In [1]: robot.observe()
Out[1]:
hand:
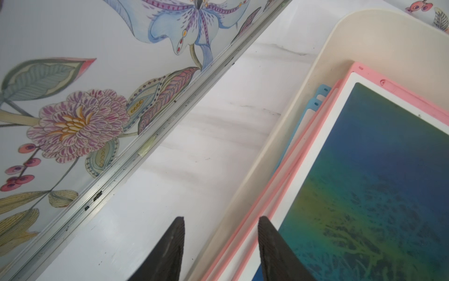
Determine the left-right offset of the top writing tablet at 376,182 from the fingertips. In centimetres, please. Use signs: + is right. 13
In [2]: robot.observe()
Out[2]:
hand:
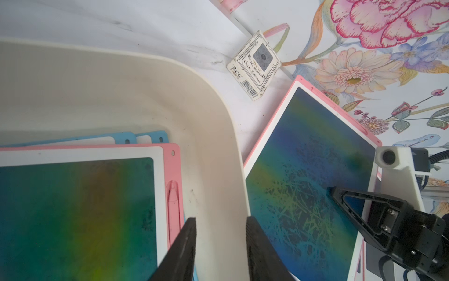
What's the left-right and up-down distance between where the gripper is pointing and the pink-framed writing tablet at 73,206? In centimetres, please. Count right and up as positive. (-10, 0)
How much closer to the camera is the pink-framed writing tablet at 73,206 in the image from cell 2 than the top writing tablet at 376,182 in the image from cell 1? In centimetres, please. 3
